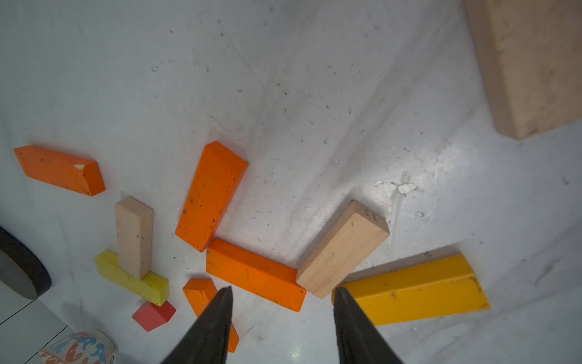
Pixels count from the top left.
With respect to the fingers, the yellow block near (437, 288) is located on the right.
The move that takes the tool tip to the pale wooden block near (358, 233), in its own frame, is 4.5 cm right, 0.6 cm up and 3.6 cm forward.
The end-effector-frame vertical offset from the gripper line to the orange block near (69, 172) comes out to 1.2 cm up.
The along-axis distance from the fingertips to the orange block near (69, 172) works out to 10.6 cm.
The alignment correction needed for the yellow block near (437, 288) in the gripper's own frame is 9.2 cm right and 2.0 cm down.
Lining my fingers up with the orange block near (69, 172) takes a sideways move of 19.7 cm left.
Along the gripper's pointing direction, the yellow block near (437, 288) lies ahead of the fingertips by 2.1 cm.
